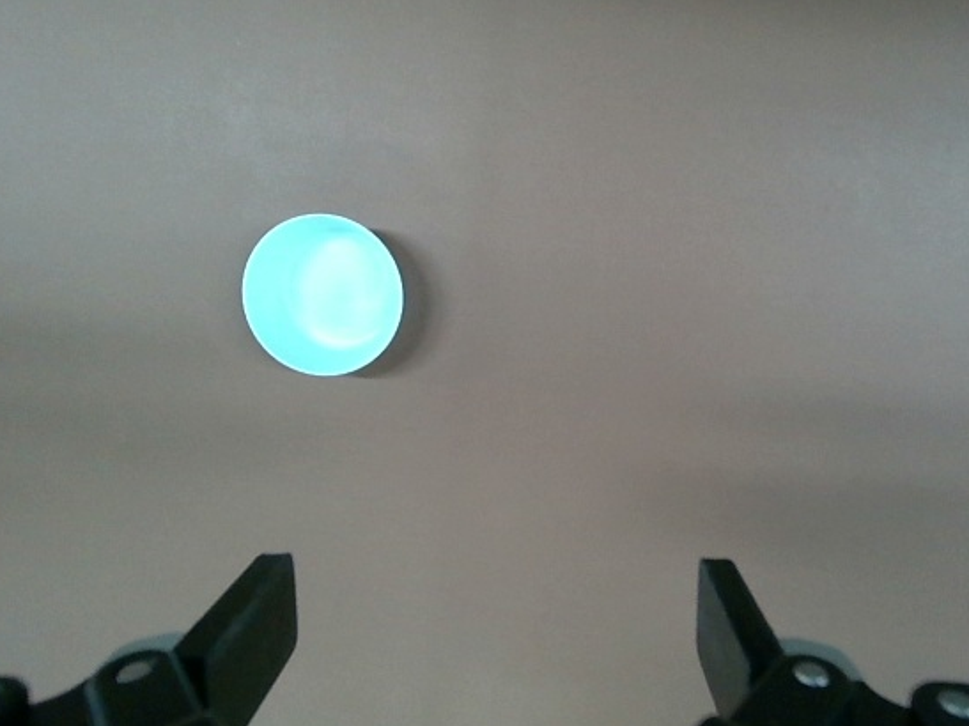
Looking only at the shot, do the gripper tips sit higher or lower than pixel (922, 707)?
Higher.
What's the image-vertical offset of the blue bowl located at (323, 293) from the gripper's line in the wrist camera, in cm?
4.1 cm up.
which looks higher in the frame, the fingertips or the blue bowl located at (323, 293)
The blue bowl located at (323, 293).
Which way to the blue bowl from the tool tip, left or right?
Left.
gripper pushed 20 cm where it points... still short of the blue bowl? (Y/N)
Y.
